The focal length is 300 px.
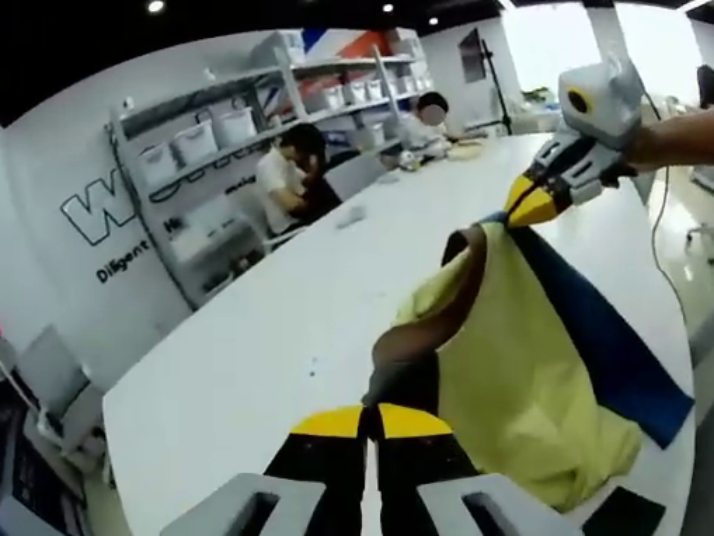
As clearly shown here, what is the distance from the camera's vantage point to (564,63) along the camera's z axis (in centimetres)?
319.5

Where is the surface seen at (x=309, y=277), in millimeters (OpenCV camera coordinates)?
(-131, 25, 810)

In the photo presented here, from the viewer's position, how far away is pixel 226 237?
1.978 m

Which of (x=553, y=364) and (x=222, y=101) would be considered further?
(x=222, y=101)

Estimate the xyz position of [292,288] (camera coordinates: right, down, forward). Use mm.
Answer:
(-174, 54, 787)

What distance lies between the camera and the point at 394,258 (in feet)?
2.402

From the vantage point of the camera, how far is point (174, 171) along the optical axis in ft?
5.564

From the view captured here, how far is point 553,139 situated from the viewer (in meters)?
0.229

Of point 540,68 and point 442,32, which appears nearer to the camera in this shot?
point 540,68

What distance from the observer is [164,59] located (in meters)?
1.834

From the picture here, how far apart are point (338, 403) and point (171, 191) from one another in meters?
2.518

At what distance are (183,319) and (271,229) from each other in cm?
131.4

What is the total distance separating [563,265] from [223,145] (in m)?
2.285

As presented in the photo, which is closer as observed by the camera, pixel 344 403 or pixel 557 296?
pixel 557 296

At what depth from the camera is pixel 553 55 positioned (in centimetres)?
325.3

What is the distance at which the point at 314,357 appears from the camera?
1.711 ft

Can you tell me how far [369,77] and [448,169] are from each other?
3.247 m

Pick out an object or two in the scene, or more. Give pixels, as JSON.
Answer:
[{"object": "yellow-and-blue garment", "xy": [523, 369]}]
